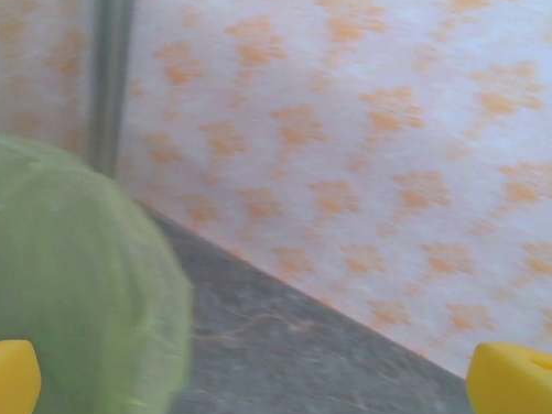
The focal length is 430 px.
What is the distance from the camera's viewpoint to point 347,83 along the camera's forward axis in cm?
40.7

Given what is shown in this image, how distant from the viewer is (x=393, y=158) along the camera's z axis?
1.438ft

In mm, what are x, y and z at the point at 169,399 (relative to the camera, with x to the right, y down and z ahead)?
(-47, 85, 189)

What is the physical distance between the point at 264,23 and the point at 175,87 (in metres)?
0.133

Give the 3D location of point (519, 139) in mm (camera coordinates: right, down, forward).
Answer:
(210, -59, 386)

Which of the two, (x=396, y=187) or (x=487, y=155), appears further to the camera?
(x=396, y=187)

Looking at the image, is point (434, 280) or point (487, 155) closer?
point (487, 155)

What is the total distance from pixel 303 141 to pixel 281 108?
4.3 centimetres

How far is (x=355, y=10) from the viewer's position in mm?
366

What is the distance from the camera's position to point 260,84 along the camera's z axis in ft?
1.439

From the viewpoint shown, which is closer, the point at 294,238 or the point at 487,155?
the point at 487,155

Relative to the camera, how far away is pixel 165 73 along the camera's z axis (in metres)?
0.469

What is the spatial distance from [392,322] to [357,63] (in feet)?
1.143

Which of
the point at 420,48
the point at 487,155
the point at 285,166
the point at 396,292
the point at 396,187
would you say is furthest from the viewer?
the point at 396,292

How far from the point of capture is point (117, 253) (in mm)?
240

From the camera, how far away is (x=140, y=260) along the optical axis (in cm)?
23.0

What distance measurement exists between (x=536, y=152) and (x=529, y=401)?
0.368 m

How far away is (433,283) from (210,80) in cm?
34.4

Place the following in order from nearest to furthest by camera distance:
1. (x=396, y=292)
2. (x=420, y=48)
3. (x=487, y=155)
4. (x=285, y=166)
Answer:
(x=420, y=48) → (x=487, y=155) → (x=285, y=166) → (x=396, y=292)

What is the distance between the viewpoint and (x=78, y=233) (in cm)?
25.7

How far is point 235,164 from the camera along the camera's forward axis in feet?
1.689

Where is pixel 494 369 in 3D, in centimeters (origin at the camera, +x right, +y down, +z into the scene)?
(4.3, 3.2, 8.8)

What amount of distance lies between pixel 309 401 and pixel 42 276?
338 mm
